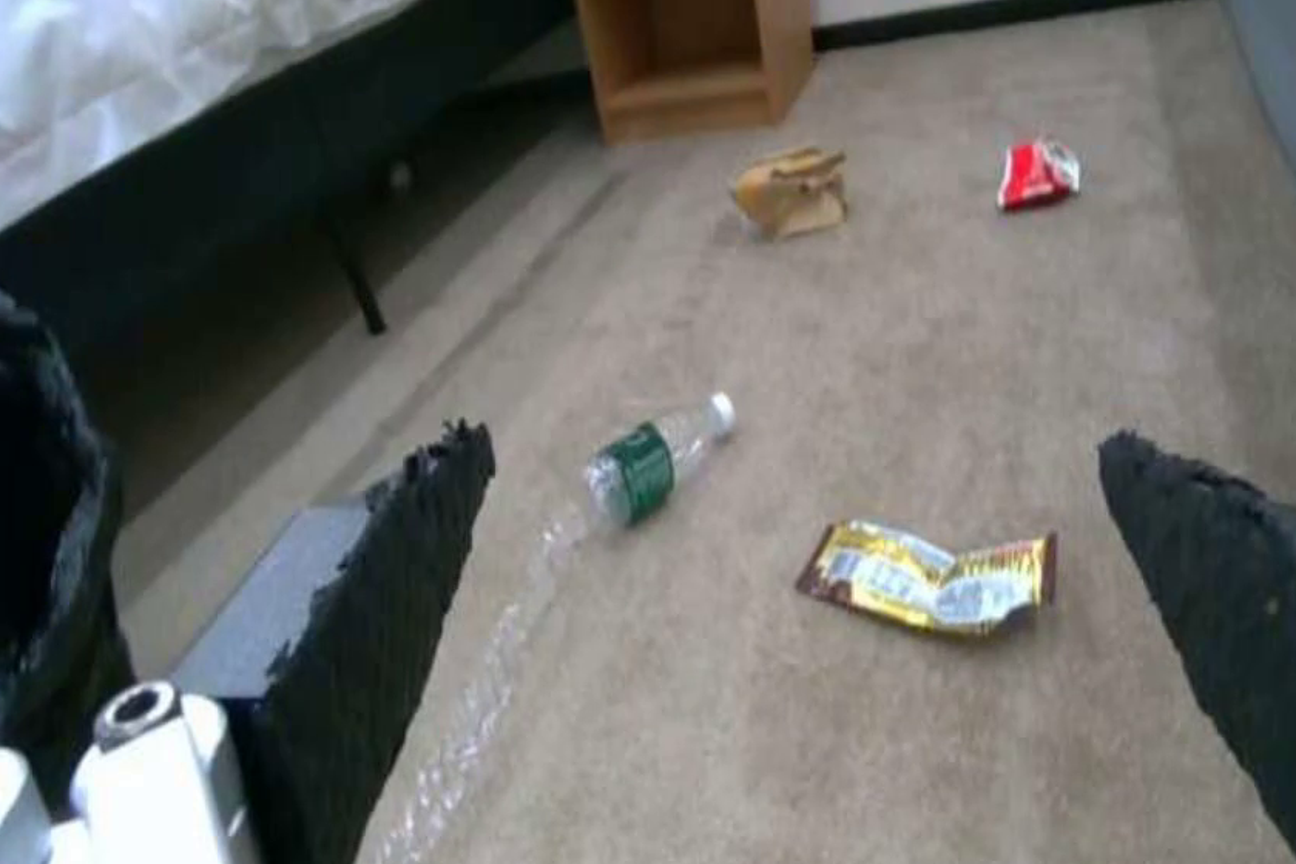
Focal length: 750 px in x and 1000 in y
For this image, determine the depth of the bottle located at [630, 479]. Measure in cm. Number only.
72.7
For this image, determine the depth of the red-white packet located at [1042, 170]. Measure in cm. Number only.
107.6
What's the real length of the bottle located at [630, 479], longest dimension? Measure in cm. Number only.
17.3
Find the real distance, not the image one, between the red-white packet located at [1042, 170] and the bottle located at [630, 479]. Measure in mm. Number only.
722
